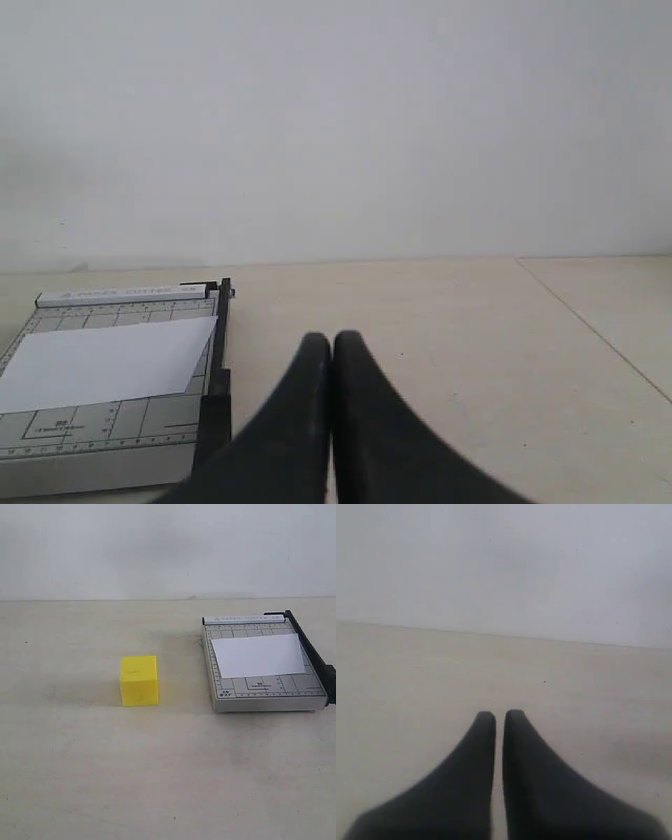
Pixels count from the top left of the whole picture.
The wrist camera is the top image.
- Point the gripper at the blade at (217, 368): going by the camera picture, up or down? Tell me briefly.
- Down in the wrist-cam view.
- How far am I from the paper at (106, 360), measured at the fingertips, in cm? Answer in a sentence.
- It measures 38.1 centimetres.
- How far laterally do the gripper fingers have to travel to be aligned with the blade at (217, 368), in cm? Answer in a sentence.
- I'd say 9.4 centimetres to the left.
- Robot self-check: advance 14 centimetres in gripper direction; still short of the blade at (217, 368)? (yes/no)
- yes
